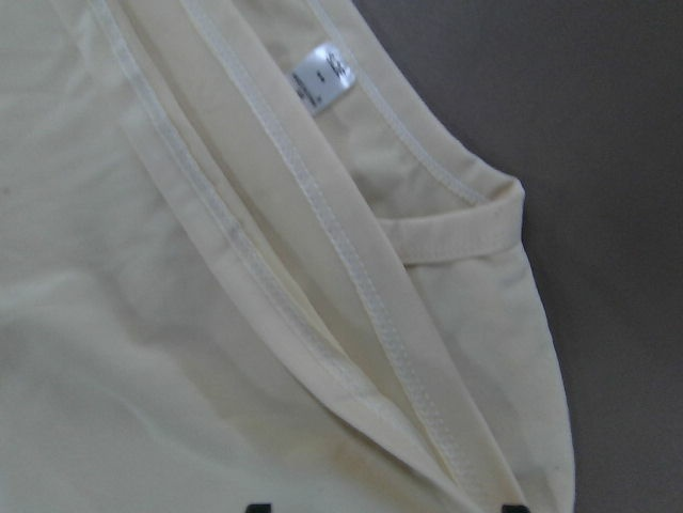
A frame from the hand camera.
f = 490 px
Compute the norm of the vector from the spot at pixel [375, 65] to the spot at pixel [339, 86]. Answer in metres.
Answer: 0.015 metres
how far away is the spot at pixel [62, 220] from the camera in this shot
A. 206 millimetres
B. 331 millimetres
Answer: A
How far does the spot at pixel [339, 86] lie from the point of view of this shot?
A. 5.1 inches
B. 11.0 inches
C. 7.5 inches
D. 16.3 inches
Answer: C
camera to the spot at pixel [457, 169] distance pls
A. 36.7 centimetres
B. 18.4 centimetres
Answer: B
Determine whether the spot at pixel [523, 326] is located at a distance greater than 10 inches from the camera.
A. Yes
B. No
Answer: B
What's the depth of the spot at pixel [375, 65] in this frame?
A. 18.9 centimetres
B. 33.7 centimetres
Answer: A
